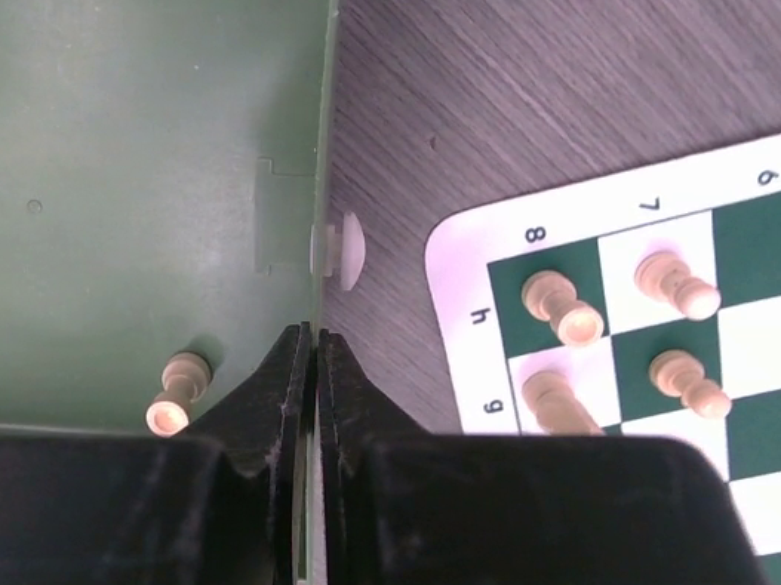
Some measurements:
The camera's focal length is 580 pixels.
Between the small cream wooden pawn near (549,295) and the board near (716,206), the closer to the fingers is the small cream wooden pawn.
